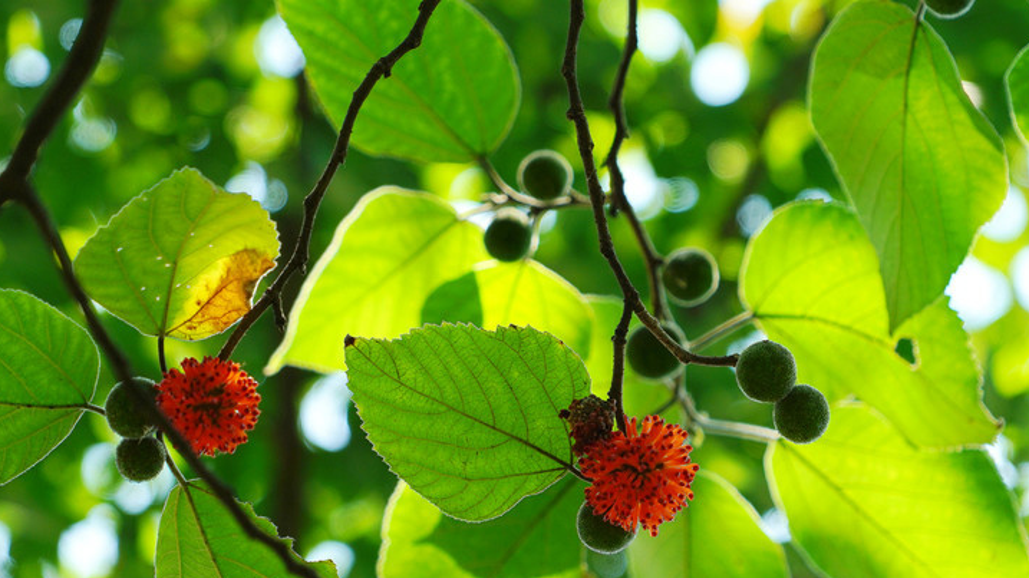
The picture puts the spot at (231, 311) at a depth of 37.1 cm.
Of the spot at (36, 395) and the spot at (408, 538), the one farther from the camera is the spot at (408, 538).
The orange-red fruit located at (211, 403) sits 38.1 cm from the camera.
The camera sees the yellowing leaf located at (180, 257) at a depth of 36.3 cm.
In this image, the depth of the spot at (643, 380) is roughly 45.2 cm.
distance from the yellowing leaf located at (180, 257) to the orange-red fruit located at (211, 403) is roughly 4.2 cm
